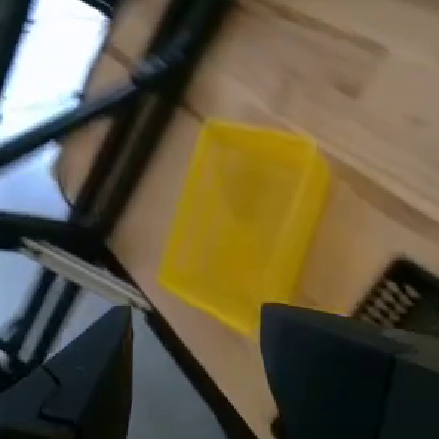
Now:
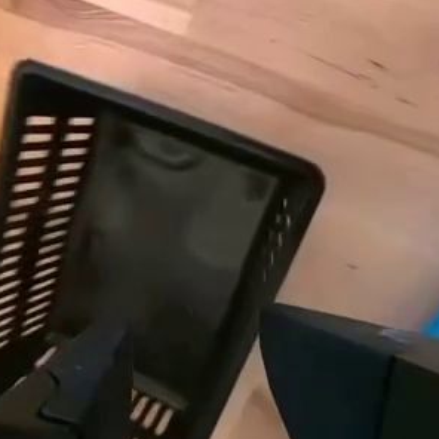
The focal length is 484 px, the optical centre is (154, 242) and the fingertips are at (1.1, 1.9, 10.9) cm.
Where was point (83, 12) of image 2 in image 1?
[434, 228]
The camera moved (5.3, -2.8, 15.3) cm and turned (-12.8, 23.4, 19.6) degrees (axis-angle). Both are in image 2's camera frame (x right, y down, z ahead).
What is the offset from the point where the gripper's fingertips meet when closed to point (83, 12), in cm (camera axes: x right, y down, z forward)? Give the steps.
Same point in image 1: (434, 228)
Lens distortion: small
Without the rotation = (434, 228) rotated by (12.8, -23.4, -19.6) degrees = (184, 72)
Parallax in x = 184 − 83 = 101 px
Pixels from centre = 184 − 154 = 30 px
Depth = (focal length × move right − pixels from centre × move ahead) / parallax = (484 × 5.3 − 30 × 15.3) / 101 = (2565.2 − 459) / 101 = 2106.2 / 101 = 20.9 cm
Right of the camera = (x − centre x) × depth / focal length = (83 − 154) × 20.9 / 484 = -3.1 cm
Down from the camera = (y − centre y) × depth / focal length = (12 − 242) × 20.9 / 484 = -9.9 cm
From the fingertips = (right, down, depth) − fingertips = (-3.1, -9.9, 20.9) − (1.1, 1.9, 10.9) = (-4.2, -11.8, 10.0) cm
Would the fingertips close on that exact spot? no
